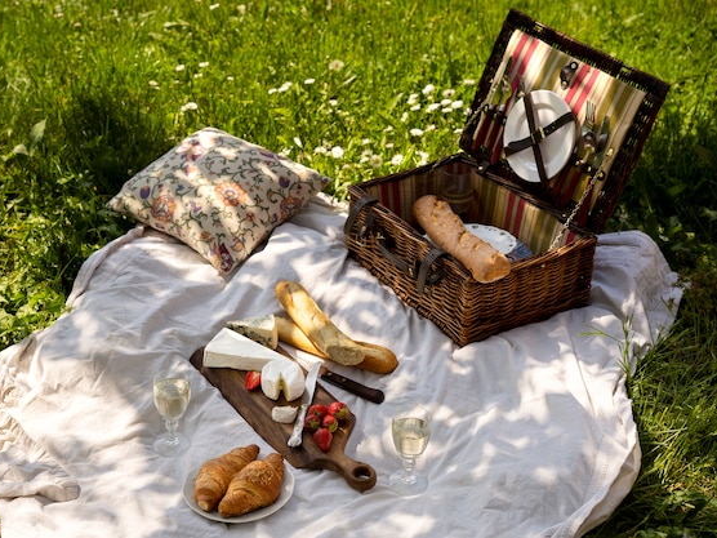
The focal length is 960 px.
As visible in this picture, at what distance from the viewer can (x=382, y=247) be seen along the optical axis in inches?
138

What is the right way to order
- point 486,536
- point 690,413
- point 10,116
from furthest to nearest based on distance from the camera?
point 10,116, point 690,413, point 486,536

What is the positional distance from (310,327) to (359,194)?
591 millimetres

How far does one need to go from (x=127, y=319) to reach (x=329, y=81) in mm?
2070

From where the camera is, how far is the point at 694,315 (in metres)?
3.54

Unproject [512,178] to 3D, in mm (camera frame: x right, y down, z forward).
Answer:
(623, -365, 3858)

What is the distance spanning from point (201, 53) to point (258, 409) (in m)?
2.79

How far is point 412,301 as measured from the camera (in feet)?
11.5

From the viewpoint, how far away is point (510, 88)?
12.5 ft

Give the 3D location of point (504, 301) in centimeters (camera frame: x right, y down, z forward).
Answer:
(50, 11, 328)

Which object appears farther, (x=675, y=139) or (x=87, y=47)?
(x=87, y=47)

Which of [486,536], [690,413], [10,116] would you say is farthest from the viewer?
[10,116]

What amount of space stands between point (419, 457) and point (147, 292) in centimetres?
129

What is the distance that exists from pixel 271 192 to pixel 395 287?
69 centimetres

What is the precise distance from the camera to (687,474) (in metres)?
2.93

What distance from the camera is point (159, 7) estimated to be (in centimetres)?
569

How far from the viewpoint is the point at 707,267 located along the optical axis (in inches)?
152

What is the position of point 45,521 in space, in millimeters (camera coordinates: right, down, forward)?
(-871, 704, 2671)

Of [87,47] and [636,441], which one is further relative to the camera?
[87,47]

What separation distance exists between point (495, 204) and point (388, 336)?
2.66ft

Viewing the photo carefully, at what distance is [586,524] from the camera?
2.67 metres

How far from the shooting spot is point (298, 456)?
9.45ft

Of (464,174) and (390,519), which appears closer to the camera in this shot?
(390,519)
